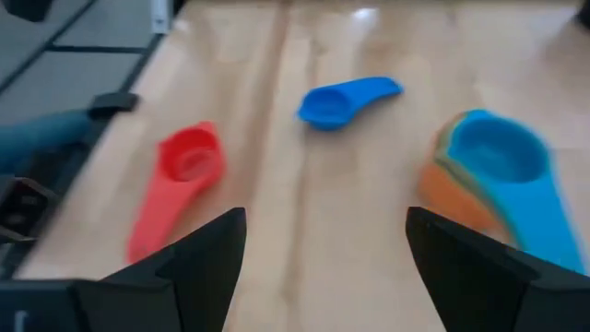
> To slide the red cup near column 181, row 180 away from the centre of the photo, which side of it should you push on, right or left?
right
> A vertical line sweeps across the photo from left to right. Which does it reach last, the dark blue cup near column 344, row 101 or the red cup near column 181, row 180?
the dark blue cup
